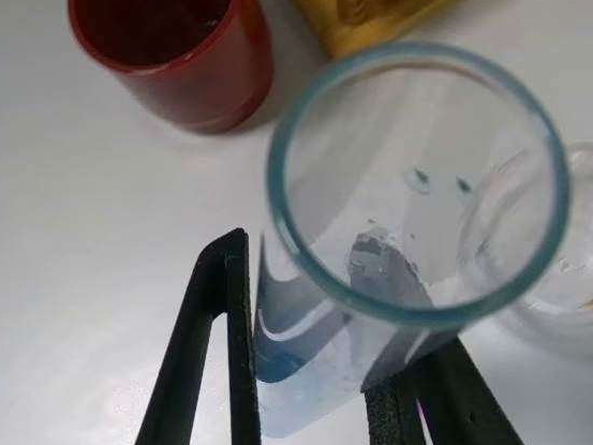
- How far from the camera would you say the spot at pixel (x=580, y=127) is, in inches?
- ~13.7 inches.
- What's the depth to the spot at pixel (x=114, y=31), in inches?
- ~13.0 inches.
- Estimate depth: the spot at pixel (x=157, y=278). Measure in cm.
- ~37.2 centimeters.
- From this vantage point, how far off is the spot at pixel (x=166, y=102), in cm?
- ~33.0 centimeters.
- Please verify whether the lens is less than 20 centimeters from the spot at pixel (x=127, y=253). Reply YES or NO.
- NO.
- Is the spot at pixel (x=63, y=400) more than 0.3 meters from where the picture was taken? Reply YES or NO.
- YES.
